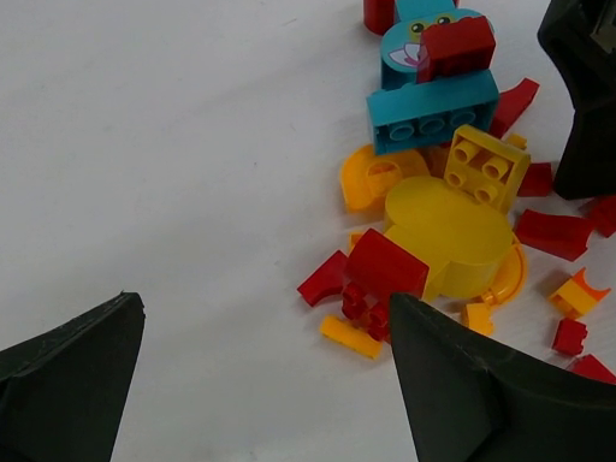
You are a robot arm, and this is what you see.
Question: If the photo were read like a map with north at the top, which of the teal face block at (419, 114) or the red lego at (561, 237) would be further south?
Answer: The red lego

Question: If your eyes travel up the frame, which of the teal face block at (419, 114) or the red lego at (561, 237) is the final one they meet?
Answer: The teal face block

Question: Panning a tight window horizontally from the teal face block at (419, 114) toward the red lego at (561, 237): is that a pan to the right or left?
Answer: Right

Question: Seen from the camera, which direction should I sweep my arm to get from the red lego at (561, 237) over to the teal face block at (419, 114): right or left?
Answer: Left

